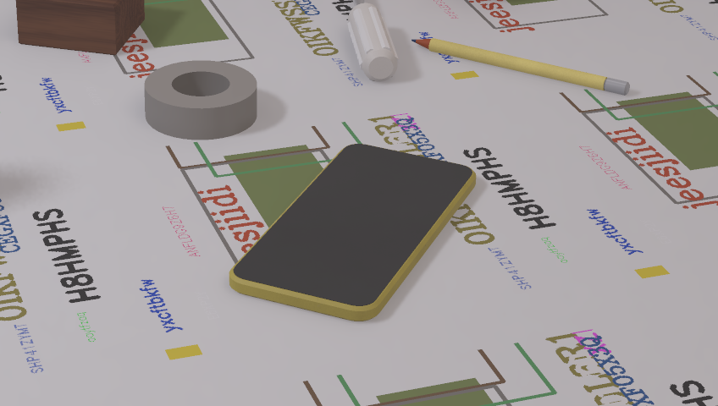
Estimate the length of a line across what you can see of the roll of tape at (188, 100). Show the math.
Real span ≈ 6.1 cm
Edge pixels: (145, 100), (256, 100)
Span in pixels = 256 - 145 = 111 px
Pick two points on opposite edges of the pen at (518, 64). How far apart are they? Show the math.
Real span ≈ 13.7 cm
Edge pixels: (411, 40), (628, 89)
Span in pixels = sqrt((628 - 411)^2 + (89 - 40)^2) = 222 px
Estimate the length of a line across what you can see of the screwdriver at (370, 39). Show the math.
Real span ≈ 2.2 cm
Edge pixels: (353, 45), (389, 33)
Span in pixels = sqrt((389 - 353)^2 + (45 - 33)^2) = 38 px
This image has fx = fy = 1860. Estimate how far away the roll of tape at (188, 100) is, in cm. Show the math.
Depth = focal length * real span / span in pixels = 1860 * 6.1 / 111 = 102.2 cm
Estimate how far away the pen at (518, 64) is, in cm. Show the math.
Depth = focal length * real span / span in pixels = 1860 * 13.7 / 222 = 114.8 cm
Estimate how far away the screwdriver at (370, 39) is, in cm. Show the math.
Depth = focal length * real span / span in pixels = 1860 * 2.2 / 38 = 107.7 cm
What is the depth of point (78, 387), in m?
0.799
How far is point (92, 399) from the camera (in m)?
0.791
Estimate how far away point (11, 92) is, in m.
1.050
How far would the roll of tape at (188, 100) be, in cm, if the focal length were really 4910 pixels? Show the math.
Depth = focal length * real span / span in pixels = 4910 * 6.1 / 111 = 269.8 cm
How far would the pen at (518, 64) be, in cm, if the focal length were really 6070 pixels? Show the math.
Depth = focal length * real span / span in pixels = 6070 * 13.7 / 222 = 374.6 cm
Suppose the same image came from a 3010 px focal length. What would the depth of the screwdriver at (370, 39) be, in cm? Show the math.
Depth = focal length * real span / span in pixels = 3010 * 2.2 / 38 = 174.3 cm
